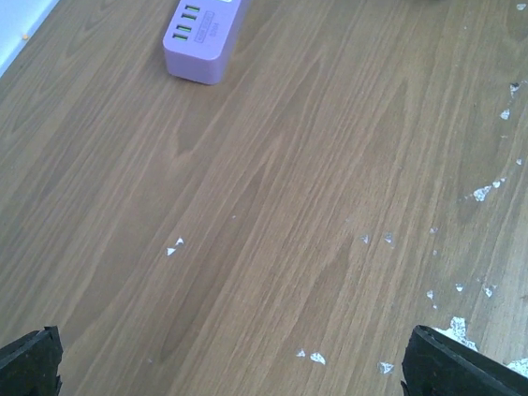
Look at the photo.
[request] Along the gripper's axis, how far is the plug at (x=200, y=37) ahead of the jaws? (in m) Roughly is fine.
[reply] 0.26 metres
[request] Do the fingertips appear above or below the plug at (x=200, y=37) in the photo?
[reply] Below
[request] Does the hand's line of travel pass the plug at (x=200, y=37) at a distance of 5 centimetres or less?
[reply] No
